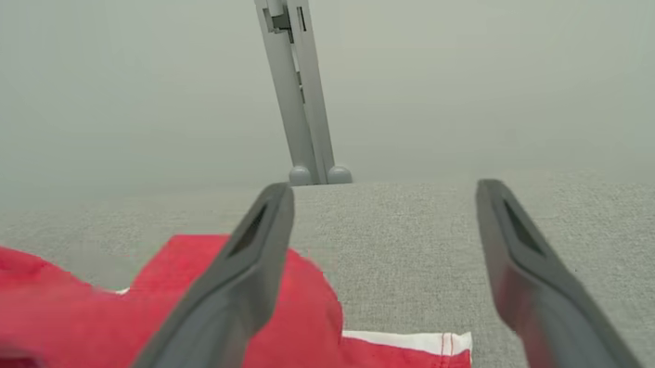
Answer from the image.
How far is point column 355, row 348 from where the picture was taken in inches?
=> Roughly 10.1 in from the viewpoint.
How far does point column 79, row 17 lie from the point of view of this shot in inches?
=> Estimated at 28.7 in.
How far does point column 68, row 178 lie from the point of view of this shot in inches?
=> 35.0 in.
